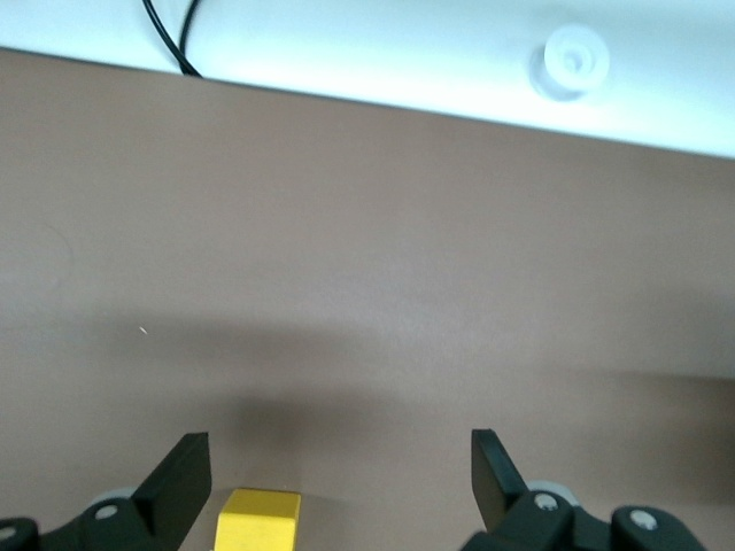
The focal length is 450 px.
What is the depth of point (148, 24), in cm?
37.0
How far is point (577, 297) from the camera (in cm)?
36.3
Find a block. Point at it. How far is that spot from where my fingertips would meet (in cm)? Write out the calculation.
Where the fingertips would meet: pixel (341, 439), depth ≈ 16.4 cm
Block: pixel (260, 519), depth ≈ 28.3 cm
Forward = object depth − fingertip depth = 28.3 − 16.4 = 11.9 cm
Right of the fingertips ≈ -6.0 cm
Down from the fingertips ≈ 9.6 cm
Total distance = √(forward² + right² + down²) = √(11.9² + (-6.0)² + 9.6²) = 16.4 cm
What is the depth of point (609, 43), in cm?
39.5
